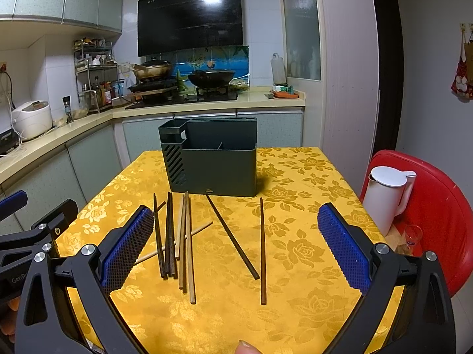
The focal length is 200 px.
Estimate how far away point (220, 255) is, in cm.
29.3
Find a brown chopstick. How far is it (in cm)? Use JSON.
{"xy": [236, 244], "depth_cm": 31.2}
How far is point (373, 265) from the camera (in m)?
0.056
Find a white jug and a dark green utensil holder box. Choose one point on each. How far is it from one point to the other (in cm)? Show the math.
White jug: at (388, 191), depth ≈ 47.0 cm
Dark green utensil holder box: at (209, 156), depth ≈ 42.1 cm
Offset in the image plane ≈ 52.3 cm
Depth offset = 47.0 − 42.1 = 4.9 cm
Straight-line distance = √(offset in the image plane² + depth offset²) = √(52.3² + 4.9²) = 52.5 cm
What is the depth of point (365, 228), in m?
0.309
